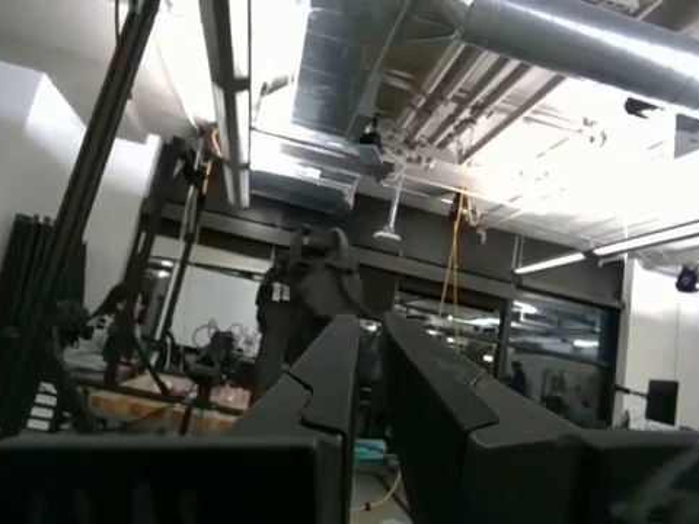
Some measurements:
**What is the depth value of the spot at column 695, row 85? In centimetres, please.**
194.2 cm

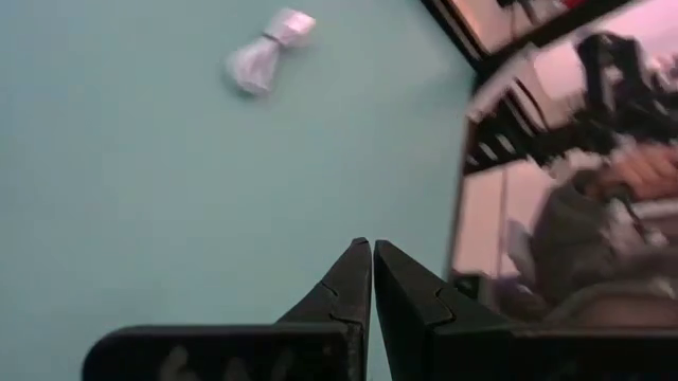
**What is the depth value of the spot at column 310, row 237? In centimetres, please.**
28.4 cm

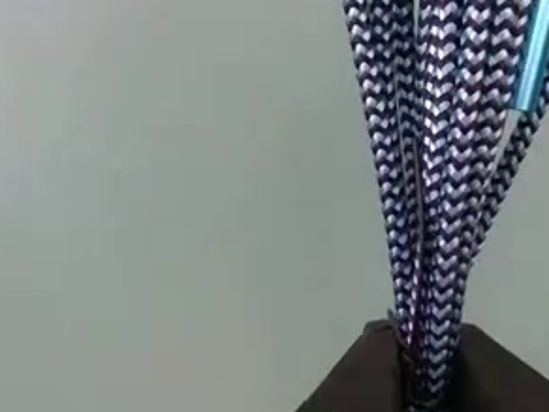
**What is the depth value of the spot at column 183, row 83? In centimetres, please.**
15.7 cm

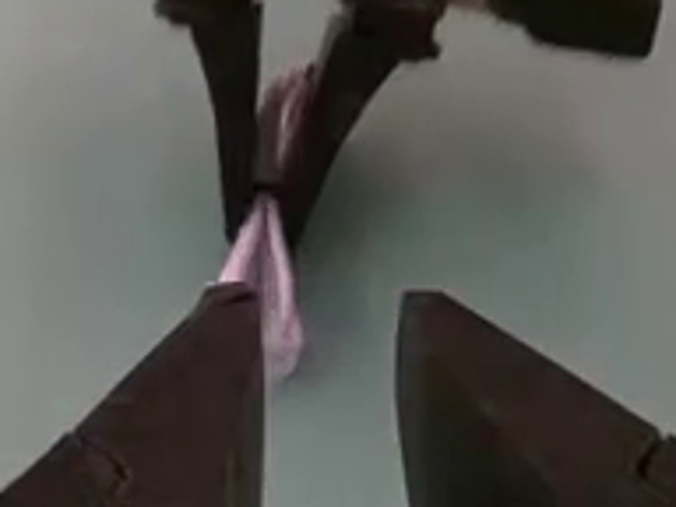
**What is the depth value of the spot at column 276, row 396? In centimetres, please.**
31.3 cm

